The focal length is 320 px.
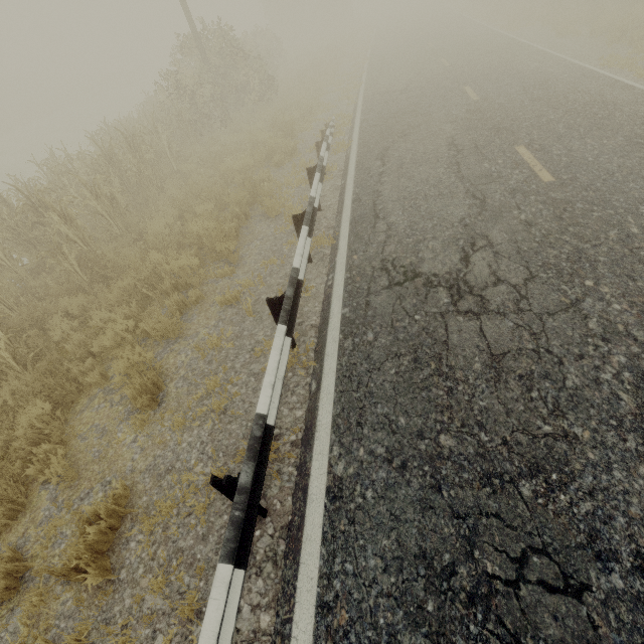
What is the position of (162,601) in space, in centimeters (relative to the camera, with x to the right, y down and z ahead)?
(-137, 241, 277)

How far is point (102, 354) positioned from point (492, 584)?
560cm

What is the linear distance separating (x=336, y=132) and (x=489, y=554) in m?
11.8

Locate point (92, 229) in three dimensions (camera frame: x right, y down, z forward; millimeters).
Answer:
(-6471, -2591, 9062)

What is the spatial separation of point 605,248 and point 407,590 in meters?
4.67

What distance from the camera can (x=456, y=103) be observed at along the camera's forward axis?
9844 mm

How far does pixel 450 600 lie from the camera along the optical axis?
225 cm

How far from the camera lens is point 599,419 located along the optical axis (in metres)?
2.82

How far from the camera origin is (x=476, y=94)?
396 inches

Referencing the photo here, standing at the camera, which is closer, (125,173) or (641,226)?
(641,226)

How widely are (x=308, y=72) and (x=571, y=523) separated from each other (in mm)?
25525

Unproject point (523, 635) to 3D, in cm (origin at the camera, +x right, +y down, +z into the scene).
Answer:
(129, 200, 205)

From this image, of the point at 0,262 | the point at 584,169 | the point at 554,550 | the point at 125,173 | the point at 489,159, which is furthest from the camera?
the point at 125,173

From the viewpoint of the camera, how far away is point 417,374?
3564 mm

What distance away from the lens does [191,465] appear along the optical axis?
360 centimetres

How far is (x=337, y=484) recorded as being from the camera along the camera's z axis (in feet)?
9.78

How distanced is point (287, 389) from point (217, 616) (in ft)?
7.72

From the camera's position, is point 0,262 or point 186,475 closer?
point 186,475

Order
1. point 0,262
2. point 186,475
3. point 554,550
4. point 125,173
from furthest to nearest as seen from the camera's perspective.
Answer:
point 125,173
point 0,262
point 186,475
point 554,550

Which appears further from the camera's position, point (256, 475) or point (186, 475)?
point (186, 475)

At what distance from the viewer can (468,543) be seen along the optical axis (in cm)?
244

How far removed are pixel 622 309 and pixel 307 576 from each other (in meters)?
4.16

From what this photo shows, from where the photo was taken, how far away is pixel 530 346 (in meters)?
3.46
